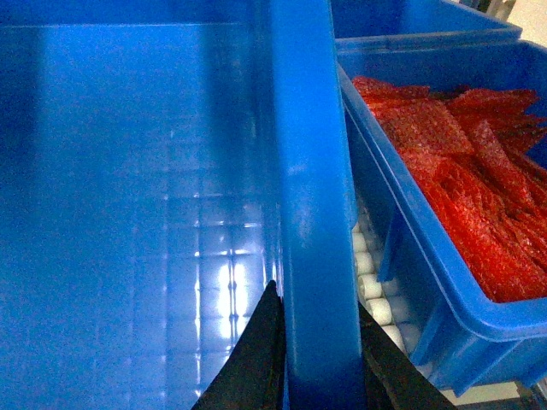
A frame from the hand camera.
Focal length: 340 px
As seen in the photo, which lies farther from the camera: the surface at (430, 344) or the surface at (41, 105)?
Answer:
surface at (430, 344)
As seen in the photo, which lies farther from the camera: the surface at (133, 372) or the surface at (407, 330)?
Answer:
surface at (407, 330)
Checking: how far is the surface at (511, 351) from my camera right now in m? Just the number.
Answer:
0.249
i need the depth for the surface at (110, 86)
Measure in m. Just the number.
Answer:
0.259
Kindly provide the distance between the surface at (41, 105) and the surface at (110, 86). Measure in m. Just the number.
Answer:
0.056
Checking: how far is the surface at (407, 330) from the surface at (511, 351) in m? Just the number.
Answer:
0.122
